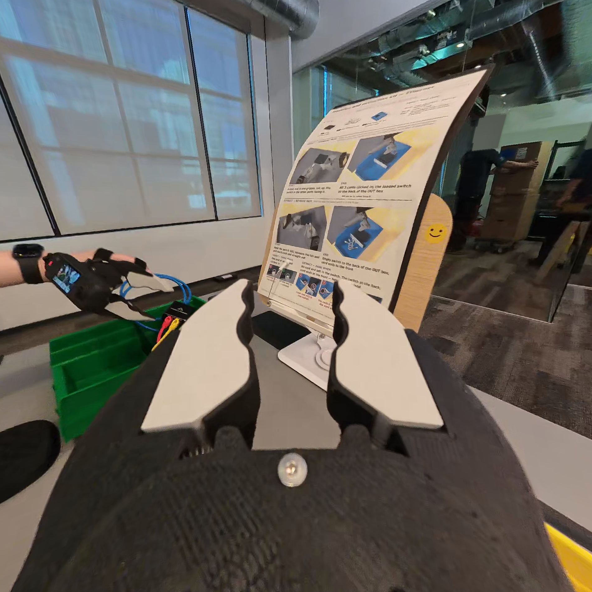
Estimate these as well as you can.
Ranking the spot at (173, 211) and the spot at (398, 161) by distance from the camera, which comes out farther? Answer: spot at (173, 211)
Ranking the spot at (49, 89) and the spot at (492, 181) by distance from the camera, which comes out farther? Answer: spot at (492, 181)
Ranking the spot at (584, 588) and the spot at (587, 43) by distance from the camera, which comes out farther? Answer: spot at (587, 43)
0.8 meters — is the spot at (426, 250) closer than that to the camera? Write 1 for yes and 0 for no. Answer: 1
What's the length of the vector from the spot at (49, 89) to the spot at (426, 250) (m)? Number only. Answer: 3.17
